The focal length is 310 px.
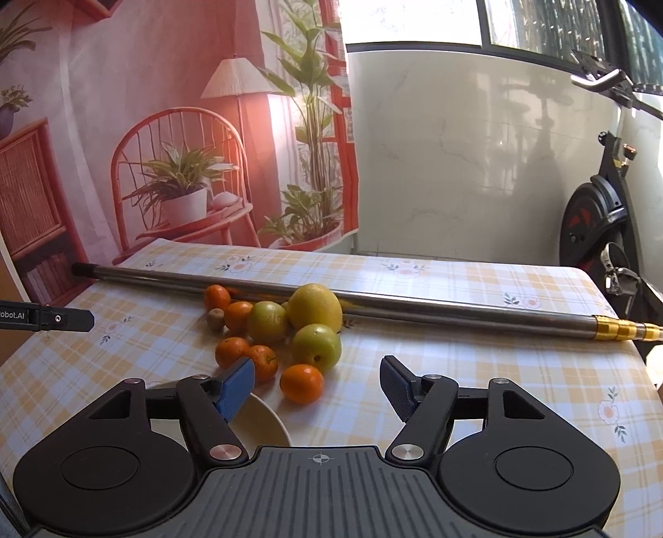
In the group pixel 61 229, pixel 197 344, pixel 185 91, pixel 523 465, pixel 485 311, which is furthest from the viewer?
pixel 185 91

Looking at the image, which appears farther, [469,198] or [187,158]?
[469,198]

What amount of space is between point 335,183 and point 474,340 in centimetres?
94.7

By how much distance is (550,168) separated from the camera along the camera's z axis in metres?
0.989

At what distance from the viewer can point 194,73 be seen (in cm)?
63.5

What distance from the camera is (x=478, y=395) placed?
8.2cm

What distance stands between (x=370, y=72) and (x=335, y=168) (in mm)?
479

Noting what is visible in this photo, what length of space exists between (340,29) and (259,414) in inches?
49.37

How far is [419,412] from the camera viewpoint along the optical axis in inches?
2.88

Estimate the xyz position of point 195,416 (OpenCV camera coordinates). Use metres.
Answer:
(-0.031, 0.033, 0.071)

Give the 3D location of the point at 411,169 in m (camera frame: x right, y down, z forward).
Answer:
(0.410, -0.517, 1.221)

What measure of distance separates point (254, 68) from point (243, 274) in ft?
2.257

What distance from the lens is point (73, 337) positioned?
37.0cm

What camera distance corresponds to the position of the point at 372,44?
1.037 metres

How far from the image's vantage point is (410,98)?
105.9cm

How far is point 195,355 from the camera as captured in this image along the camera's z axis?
32.9 cm

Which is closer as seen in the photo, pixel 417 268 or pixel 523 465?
pixel 523 465
